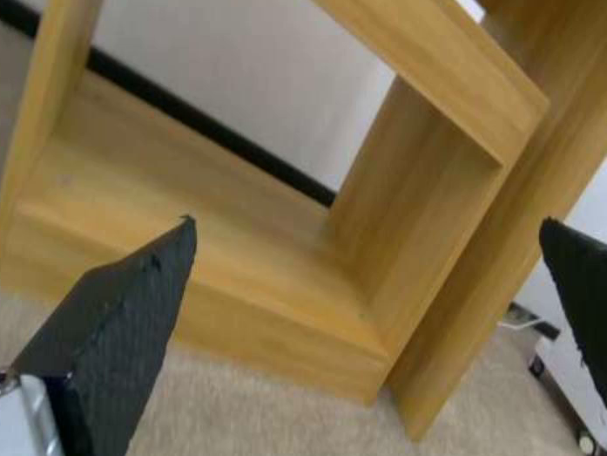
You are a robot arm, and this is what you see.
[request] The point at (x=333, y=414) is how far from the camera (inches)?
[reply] I'd estimate 27.1 in.
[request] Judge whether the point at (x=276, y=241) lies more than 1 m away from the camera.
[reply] no
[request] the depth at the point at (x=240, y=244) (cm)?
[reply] Depth: 69.2 cm.
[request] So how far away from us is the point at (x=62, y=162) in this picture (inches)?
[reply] 22.7 in.
